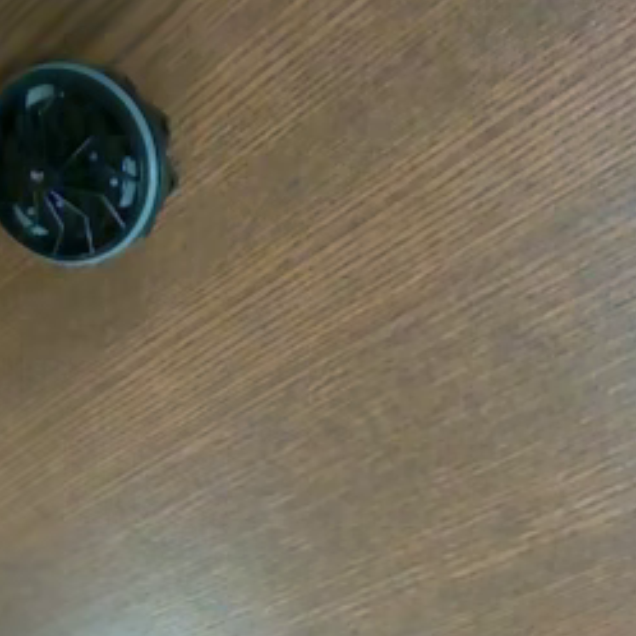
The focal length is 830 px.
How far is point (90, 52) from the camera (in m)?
0.23
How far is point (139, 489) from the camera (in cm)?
28.1
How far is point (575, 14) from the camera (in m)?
0.20
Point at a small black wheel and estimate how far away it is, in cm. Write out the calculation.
Pixel: (77, 180)
Edge pixels: (31, 248), (117, 77)
Apparent size = sqrt((117 - 31)^2 + (248 - 77)^2) = 191 px
Physical size ≈ 5.3 cm
Depth = focal length * physical size / apparent size = 830 * 5.3 / 191 = 23.0 cm
